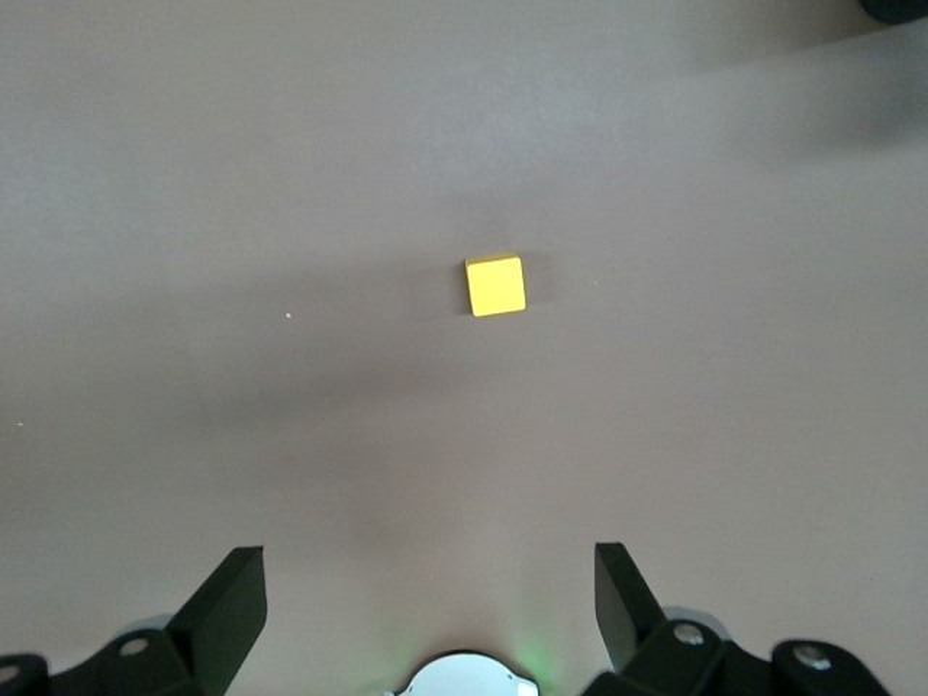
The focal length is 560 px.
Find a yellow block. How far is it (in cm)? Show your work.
Location: (495, 276)
Opposite edges: (491, 255), (500, 312)
Span in the image = √((500 − 491)² + (312 − 255)²) = 58 px
True span ≈ 5.3 cm
Distance from the camera = focal length × true span ÷ span in the image = 560 × 5.3 ÷ 58 = 51.2 cm
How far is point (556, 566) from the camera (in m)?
0.662
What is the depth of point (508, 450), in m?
0.616
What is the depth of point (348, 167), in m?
0.526
